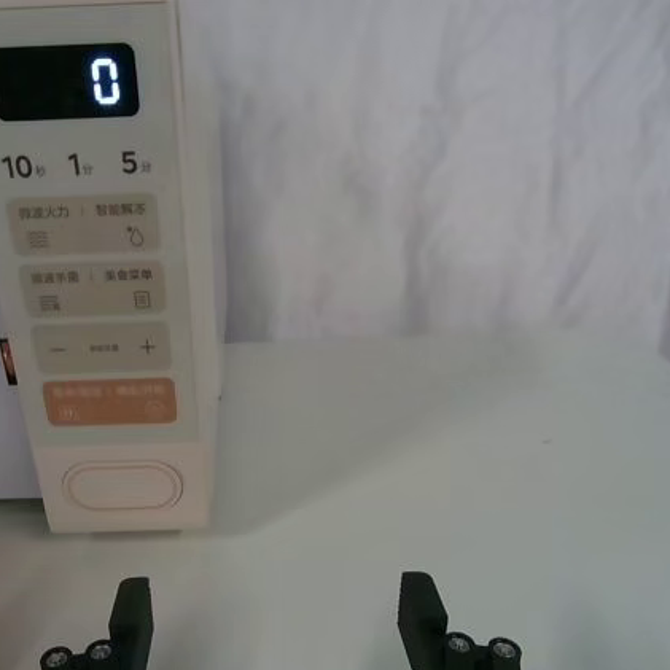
The longest visible dimension of the blank button at (121,486) is 0.057 metres.
The distance between the lens and the blank button at (121,486) is 0.301 metres.
